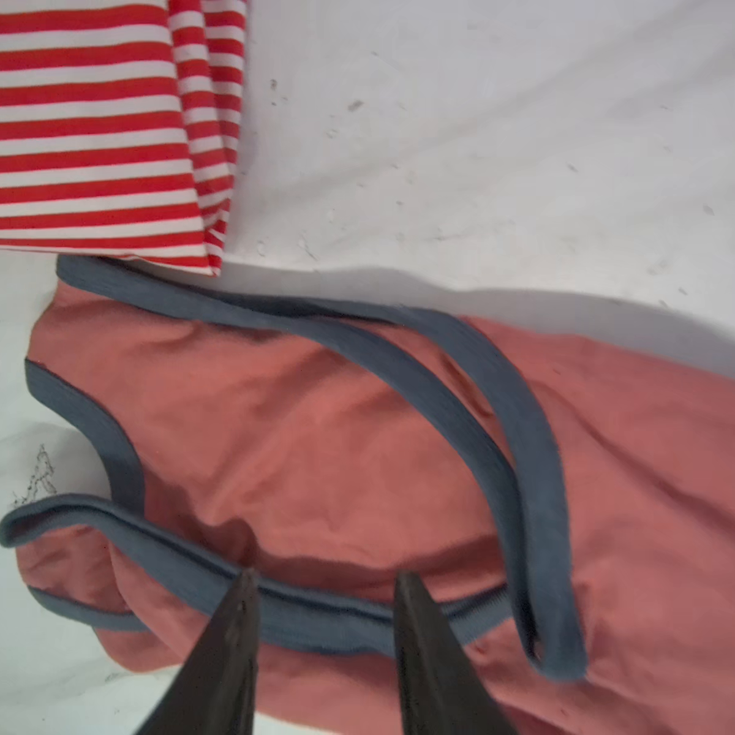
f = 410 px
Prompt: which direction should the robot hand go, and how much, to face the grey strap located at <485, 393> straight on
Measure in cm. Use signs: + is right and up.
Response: [5.9, 0.9]

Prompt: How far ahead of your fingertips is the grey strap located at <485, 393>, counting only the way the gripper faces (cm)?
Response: 7.2

